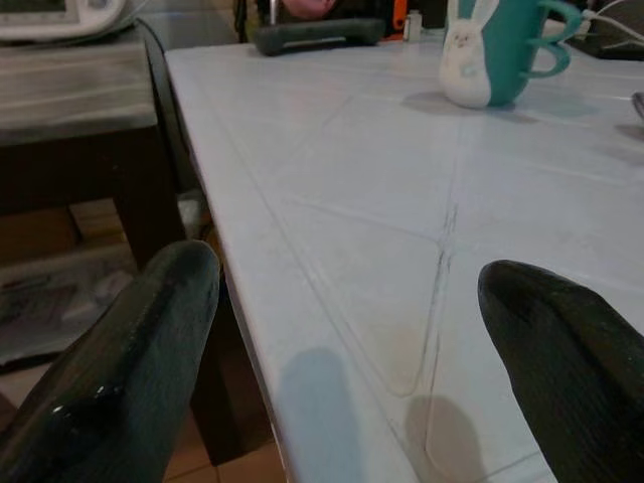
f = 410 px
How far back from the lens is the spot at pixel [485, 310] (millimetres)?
Looks like 101 mm.
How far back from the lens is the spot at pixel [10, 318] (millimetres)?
Looks like 774 mm.
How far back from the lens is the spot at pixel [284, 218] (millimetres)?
Looks like 214 mm.
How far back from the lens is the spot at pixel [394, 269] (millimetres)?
Looks like 181 mm.
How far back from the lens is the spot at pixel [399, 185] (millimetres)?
Looks like 246 mm.
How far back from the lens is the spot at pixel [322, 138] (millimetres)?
Looks like 311 mm.
